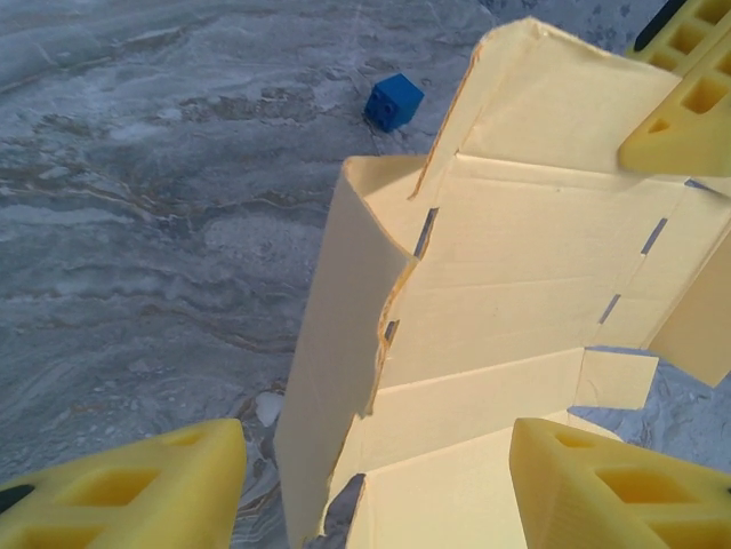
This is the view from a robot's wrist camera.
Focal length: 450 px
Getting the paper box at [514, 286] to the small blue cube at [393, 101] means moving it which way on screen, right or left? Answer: left
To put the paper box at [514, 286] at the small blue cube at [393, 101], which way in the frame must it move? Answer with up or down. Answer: up
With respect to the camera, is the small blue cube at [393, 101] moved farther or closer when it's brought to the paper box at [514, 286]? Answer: closer
